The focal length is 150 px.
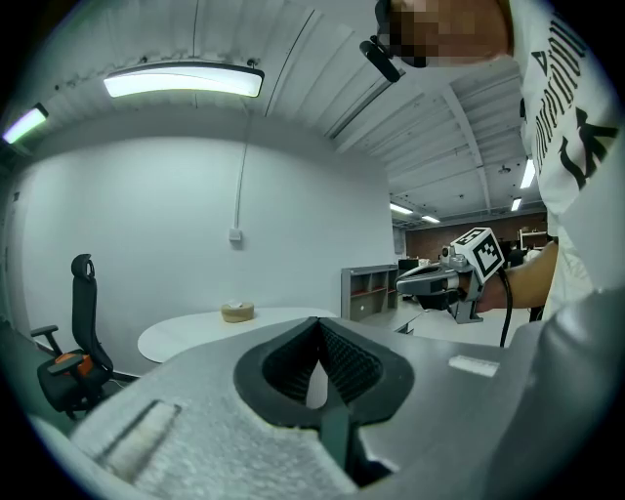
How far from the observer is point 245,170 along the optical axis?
3.624 feet

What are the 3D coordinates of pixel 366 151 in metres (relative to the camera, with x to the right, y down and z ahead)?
(0.746, -1.354, 1.798)

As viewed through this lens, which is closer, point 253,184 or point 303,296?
point 253,184

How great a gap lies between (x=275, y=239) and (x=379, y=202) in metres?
1.476

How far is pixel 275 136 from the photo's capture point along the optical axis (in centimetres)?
123.1

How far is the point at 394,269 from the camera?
175.7cm

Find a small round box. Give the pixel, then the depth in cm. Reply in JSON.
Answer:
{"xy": [237, 312], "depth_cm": 83.4}

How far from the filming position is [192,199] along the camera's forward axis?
919 mm

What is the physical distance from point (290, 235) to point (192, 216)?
80.1 centimetres

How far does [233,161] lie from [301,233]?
86.6cm

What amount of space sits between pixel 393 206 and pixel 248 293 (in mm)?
2948

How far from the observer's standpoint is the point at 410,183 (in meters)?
2.510

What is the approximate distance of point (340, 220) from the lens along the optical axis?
5.001 feet

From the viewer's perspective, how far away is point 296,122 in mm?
1321

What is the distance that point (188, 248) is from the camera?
905mm

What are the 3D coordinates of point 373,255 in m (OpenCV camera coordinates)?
(0.739, 0.090, 1.747)

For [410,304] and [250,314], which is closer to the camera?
[250,314]

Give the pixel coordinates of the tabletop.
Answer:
(216,337)

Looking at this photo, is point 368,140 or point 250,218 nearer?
point 250,218
